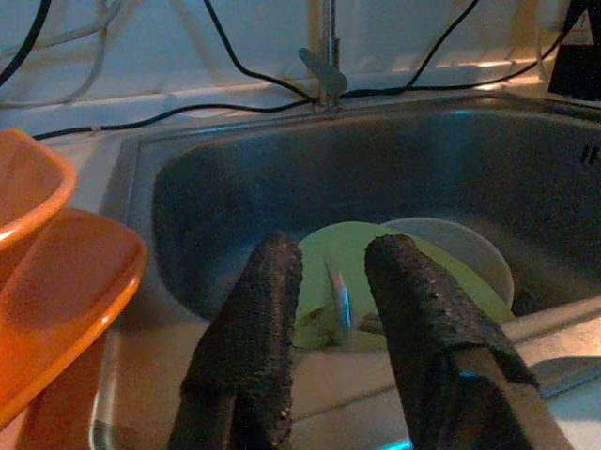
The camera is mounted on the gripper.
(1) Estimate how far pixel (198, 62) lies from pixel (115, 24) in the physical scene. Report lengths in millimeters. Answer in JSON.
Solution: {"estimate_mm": 99}
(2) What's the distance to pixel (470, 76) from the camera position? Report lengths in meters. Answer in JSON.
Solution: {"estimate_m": 0.614}
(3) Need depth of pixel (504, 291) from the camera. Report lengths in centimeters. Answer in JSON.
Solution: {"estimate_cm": 35.8}
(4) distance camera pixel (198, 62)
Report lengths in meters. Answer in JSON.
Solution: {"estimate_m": 0.491}
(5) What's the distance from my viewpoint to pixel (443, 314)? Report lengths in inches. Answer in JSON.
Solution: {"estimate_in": 2.6}
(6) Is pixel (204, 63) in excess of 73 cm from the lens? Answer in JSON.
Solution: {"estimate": false}
